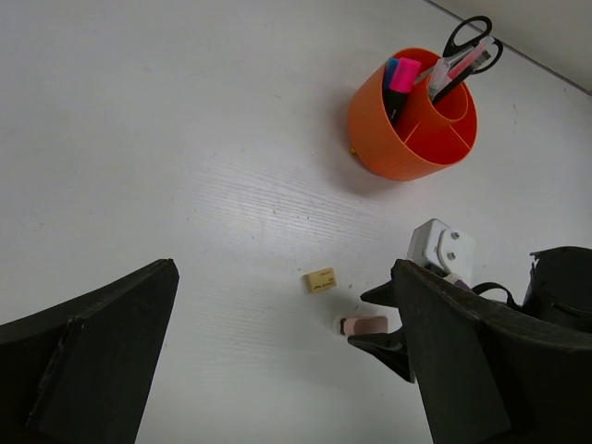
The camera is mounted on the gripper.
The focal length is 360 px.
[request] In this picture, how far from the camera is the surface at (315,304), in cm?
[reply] It's 42.1 cm away.
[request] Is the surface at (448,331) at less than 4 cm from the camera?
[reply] No
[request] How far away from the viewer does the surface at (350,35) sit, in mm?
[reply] 516 mm or so.
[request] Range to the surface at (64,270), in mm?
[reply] It's 328 mm away.
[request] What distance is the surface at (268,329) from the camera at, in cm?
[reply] Its depth is about 39.4 cm.
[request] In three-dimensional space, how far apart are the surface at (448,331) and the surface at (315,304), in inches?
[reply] About 13.0 in.
